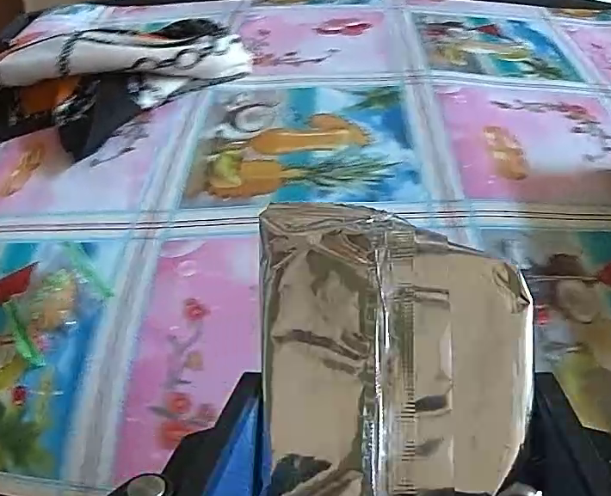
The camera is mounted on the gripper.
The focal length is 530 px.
Measure how much further back the spot at 378,34 is relative to the desk located at 487,146. Answer: 4.6 inches
For this image, determine the depth of the silver foil packet located at 392,363. Answer: 4.1 inches
What is the direct line distance between the silver foil packet located at 392,363 and the desk located at 487,146? Answer: 8.9 inches
Estimate the camera's range to the spot at 293,253. Answer: 4.7 inches
Give me the direct distance from the spot at 154,371 to the spot at 293,253. Answer: 4.4 inches
Would the spot at 485,0 be more than 11 inches from the camera in this shot? Answer yes or no. Answer: yes
Distance to the spot at 573,143 exceeds distance to the spot at 546,364 by how much? Answer: 4.2 inches
How far would I have to move to get from the spot at 485,0 to the spot at 194,212 in a straight line? Answer: 15.6 inches
